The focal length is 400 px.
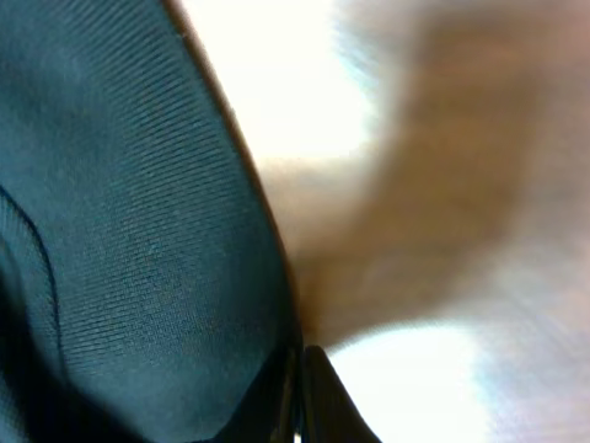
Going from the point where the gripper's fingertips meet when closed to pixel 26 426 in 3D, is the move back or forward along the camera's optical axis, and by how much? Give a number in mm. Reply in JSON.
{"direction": "forward", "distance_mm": 31}

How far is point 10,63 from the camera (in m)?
0.089

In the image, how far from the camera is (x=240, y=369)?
0.106 m

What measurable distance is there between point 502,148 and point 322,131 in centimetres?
3.4

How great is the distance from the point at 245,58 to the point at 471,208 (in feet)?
0.179

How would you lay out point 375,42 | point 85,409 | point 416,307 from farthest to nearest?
point 85,409 > point 416,307 > point 375,42

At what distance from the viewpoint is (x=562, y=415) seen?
9.6 centimetres

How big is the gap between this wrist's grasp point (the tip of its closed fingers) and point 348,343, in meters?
0.015

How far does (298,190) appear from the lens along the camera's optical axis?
0.087 m

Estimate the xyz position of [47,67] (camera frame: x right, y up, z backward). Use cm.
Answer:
(-5.5, 3.5, -8.8)

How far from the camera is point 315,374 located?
0.074 m

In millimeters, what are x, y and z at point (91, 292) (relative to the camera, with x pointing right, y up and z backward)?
(-54, -19, -106)

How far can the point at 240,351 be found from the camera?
10.4 cm

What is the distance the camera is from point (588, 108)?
0.069 m

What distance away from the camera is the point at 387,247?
3.47 inches

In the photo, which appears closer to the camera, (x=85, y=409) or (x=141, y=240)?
(x=141, y=240)

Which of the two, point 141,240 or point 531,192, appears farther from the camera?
point 141,240

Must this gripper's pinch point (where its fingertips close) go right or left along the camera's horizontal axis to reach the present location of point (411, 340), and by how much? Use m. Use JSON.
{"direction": "right", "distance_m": 0.028}

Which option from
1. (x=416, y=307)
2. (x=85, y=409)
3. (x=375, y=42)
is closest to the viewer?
(x=375, y=42)

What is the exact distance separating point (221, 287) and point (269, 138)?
3.9cm

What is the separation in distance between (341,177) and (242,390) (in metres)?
0.065

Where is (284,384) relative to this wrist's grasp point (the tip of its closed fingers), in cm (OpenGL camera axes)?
(-0.2, 0.5, 2.3)

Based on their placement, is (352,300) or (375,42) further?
(352,300)

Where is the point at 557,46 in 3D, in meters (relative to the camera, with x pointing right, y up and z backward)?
(0.044, 0.030, -0.066)

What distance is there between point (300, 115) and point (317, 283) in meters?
0.040

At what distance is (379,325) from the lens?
0.319ft
